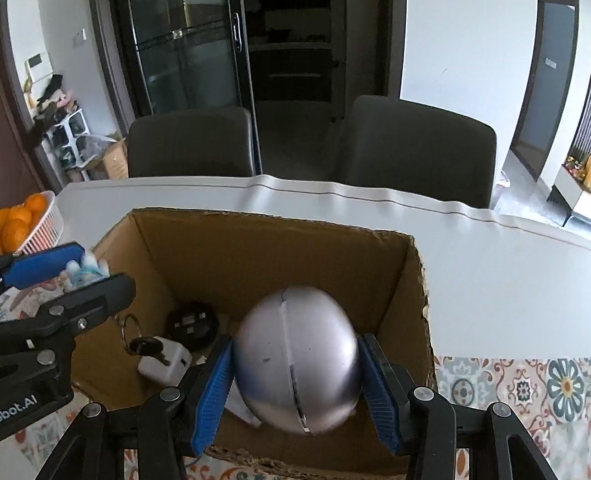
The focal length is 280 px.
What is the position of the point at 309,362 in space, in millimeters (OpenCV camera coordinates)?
(5, 43, 91)

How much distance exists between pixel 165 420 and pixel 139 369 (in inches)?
8.42

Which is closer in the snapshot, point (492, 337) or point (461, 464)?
point (461, 464)

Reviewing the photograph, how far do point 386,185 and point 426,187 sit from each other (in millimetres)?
96

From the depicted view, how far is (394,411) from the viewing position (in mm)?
66

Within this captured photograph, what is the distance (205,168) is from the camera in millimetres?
563

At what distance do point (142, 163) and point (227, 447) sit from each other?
640 millimetres

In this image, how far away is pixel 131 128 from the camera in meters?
0.58

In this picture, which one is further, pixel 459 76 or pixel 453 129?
pixel 459 76

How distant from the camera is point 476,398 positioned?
0.21 m

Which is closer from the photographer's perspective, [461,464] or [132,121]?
[461,464]

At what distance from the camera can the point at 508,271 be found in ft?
1.08

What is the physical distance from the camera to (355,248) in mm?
185

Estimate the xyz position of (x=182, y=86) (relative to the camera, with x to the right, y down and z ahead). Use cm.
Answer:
(-62.5, -87.6, 129.9)

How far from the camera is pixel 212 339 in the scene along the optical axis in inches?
10.27

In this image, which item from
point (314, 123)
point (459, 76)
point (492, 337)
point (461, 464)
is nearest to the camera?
point (461, 464)

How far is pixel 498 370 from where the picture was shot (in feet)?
0.76

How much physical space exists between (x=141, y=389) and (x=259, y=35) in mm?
3342

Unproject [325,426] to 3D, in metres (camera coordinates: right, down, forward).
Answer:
(0.012, 0.069, 0.087)

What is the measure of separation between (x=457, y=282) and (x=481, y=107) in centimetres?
111.1

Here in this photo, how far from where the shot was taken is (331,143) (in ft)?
5.15

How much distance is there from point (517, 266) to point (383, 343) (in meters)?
0.31

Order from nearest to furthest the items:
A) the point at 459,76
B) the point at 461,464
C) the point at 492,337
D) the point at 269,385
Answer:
the point at 269,385
the point at 461,464
the point at 492,337
the point at 459,76
